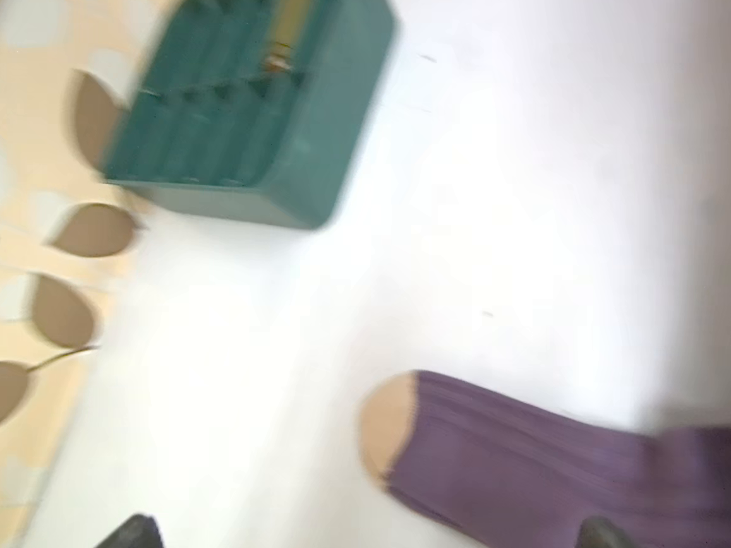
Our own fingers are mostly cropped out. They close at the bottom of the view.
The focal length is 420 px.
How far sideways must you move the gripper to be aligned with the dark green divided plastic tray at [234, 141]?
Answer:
12.3cm to the left.
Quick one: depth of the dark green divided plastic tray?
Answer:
39.7cm.
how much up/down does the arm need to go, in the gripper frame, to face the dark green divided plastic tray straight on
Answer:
3.4cm up.
